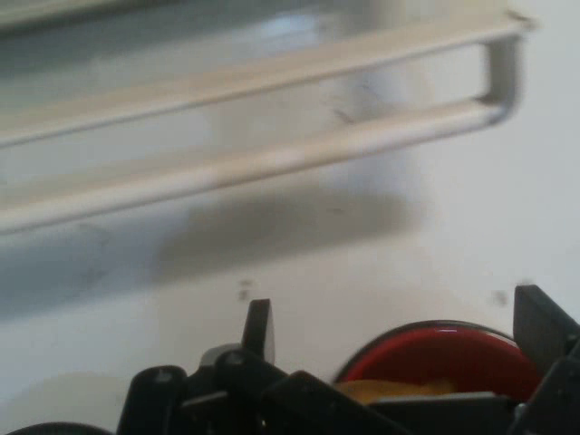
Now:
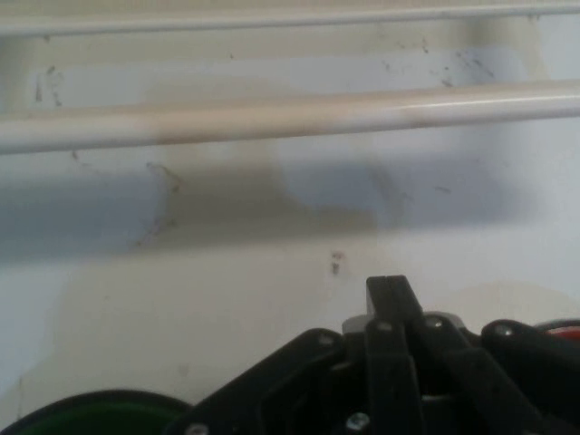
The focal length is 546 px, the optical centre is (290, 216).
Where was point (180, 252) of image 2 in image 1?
[110, 298]
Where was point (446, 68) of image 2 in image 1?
[340, 98]
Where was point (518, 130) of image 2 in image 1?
[406, 146]
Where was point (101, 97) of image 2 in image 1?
[39, 169]
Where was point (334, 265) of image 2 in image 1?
[242, 292]
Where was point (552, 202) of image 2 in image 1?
[437, 210]
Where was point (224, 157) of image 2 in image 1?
[145, 208]
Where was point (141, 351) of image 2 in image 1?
[81, 387]
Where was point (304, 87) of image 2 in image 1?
[213, 134]
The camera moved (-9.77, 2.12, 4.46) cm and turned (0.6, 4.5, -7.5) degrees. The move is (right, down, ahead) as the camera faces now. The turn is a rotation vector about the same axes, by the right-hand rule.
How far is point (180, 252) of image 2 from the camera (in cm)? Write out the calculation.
Same point in image 1: (110, 298)
Lens distortion: small
Corrected for the turn = (110, 298) rotated by (-0.6, -4.5, 7.5) degrees = (51, 279)
Shift in x = 51 - 180 = -129 px
Pixels from centre = 51 - 290 = -239 px
Depth = (focal length × move right - pixels from centre × move ahead) / shift = (546 × (-9.77) - (-239) × 4.46) / (-129) = (-5334.42 - (-1065.94)) / (-129) = -4268.48 / (-129) = 33.1 cm
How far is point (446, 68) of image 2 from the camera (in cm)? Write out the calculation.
Same point in image 1: (340, 98)
Lens distortion: small
Corrected for the turn = (340, 98) rotated by (-0.6, -4.5, 7.5) degrees = (312, 109)
Shift in x = 312 - 446 = -134 px
Pixels from centre = 312 - 290 = 22 px
Depth = (focal length × move right - pixels from centre × move ahead) / shift = (546 × (-9.77) - 22 × 4.46) / (-134) = (-5334.42 - 98.12) / (-134) = -5432.54 / (-134) = 40.5 cm
